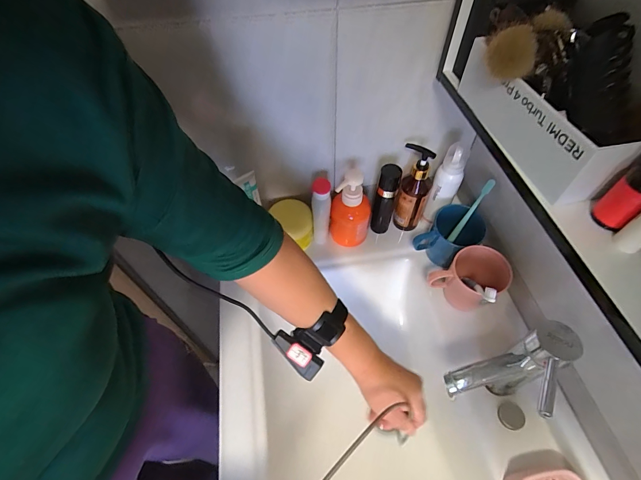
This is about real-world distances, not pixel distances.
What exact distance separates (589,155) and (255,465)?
506 millimetres

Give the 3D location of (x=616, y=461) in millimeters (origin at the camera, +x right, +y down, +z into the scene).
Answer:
(347, 261, 394)

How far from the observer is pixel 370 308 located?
636 millimetres

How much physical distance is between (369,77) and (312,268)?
0.313 metres

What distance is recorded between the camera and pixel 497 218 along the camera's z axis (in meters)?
0.555

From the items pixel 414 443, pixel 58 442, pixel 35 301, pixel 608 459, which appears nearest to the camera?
pixel 35 301

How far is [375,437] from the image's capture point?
0.593 m

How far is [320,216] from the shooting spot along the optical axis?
1.945 feet

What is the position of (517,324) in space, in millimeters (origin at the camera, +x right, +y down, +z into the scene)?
(309, 133, 527)

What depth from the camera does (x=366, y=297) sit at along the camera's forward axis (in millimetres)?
638

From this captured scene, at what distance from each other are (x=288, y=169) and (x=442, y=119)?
26.5 cm

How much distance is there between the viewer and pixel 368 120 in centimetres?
58.4

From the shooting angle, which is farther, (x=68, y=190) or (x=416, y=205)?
(x=416, y=205)

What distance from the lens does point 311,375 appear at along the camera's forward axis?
1.359ft

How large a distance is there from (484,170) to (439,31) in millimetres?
235

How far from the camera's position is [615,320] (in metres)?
0.240

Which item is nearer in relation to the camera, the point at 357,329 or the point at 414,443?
the point at 357,329

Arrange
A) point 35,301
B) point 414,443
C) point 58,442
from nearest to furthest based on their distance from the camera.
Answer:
1. point 35,301
2. point 58,442
3. point 414,443

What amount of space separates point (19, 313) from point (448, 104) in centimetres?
54.8

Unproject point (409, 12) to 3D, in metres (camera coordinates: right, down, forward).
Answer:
(0.109, -0.278, 0.411)

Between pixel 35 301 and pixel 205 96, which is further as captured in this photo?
pixel 205 96

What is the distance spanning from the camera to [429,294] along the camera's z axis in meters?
0.614

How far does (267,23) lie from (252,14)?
2.0 cm
